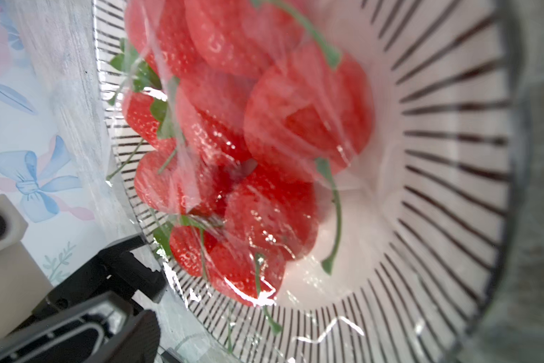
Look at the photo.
What move in the plane normal to the approach direction makes the tool tip face the plastic wrap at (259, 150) head-on?
Answer: 0.3 in to the left, 2.4 in up.
how far forward along the tool axis is the plastic wrap relative to the finger tips
Answer: ~0.6 in.
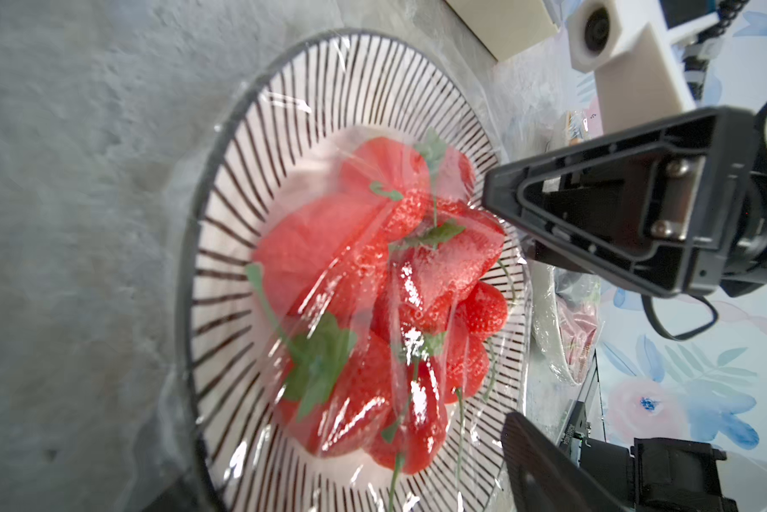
What move in the plane normal to the approach direction makes the tool tip face the plastic wrap at (355, 292) head-on?
Answer: 0.4 in to the left, 1.5 in up.
how far forward along the tool axis is the plastic wrap at (355, 292) relative to the finger tips
Answer: ~0.6 in.
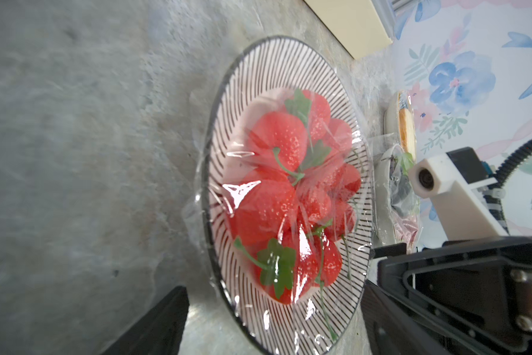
What move in the plane normal to the approach direction makes the tool tip face the plastic wrap at (313, 210) head-on?
Answer: 0.8 in to the right, 0.9 in up.
how far forward along the tool axis is the plastic wrap at (313, 210) relative to the finger tips
Answer: ~1.3 in.
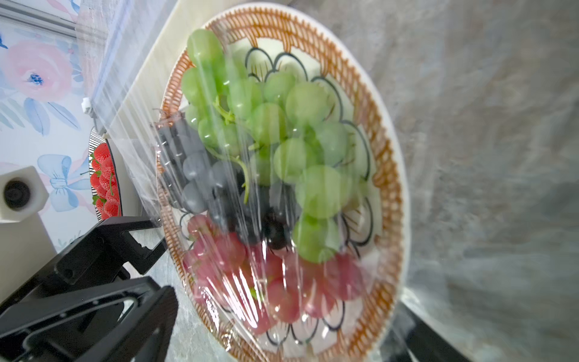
What move in the plane normal to the approach direction makes the tool tip face the bowl at (280, 39) head-on?
Answer: 0.0 in to the right, 4.0 in up.
how far forward along the tool axis is the bowl at (280, 39) relative to the finger tips
Answer: ~2.0 in.
